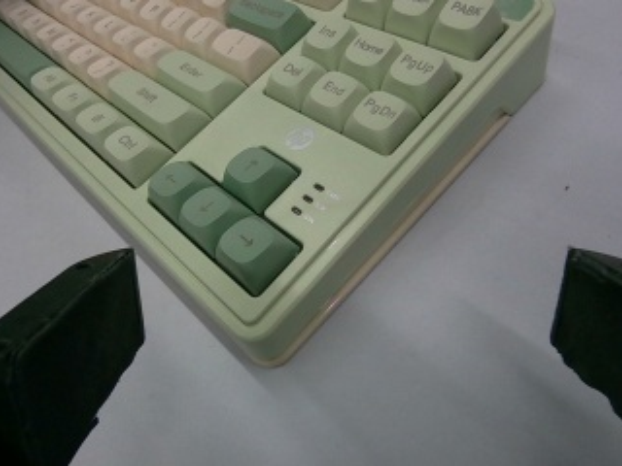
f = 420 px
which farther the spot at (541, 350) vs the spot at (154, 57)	spot at (154, 57)
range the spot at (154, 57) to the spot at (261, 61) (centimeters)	4.9
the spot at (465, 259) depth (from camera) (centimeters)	13.2
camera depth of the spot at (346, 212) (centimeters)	12.0
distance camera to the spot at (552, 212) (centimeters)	13.5
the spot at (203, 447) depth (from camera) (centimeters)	11.6
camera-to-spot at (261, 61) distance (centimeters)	15.9
